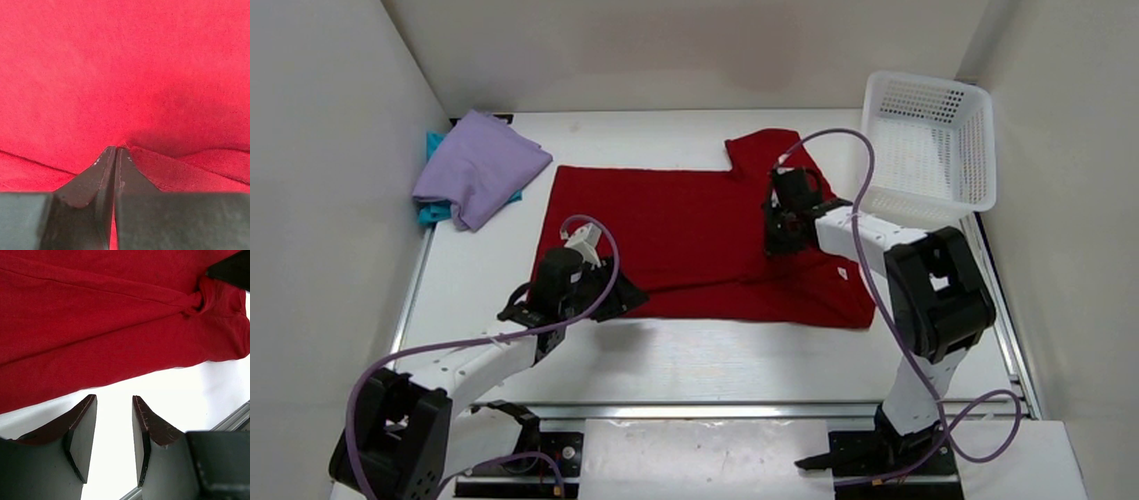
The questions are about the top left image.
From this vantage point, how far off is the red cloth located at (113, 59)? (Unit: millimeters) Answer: 148
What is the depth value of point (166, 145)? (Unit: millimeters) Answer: 161
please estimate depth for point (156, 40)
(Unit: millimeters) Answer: 140
